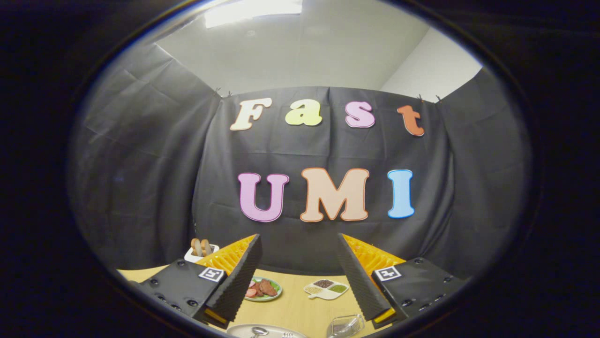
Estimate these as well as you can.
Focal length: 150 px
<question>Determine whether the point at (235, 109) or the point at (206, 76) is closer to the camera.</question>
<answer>The point at (235, 109).</answer>
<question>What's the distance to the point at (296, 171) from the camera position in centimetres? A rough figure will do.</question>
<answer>87 centimeters.</answer>
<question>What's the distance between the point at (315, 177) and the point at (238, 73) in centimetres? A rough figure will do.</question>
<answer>273 centimeters.</answer>
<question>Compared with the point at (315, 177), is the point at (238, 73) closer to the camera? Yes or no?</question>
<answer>No.</answer>
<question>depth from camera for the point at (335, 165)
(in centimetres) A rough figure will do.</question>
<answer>85 centimeters.</answer>
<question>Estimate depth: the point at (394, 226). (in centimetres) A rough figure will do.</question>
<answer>69 centimeters.</answer>
